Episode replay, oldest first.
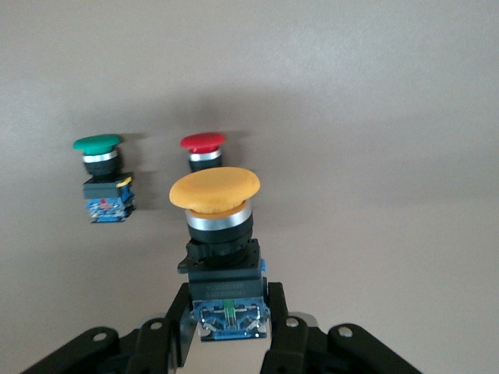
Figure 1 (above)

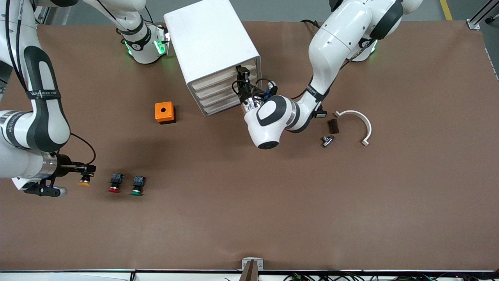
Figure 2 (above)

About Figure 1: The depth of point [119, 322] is 35.5 cm.
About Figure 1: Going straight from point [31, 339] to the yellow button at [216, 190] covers 39.6 cm.
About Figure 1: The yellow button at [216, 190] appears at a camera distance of 13.0 cm.
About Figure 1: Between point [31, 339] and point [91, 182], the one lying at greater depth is point [31, 339].
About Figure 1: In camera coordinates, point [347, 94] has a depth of 26.2 cm.
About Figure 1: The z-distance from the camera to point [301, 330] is 11.1 cm.
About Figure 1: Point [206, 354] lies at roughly 36.4 cm from the camera.
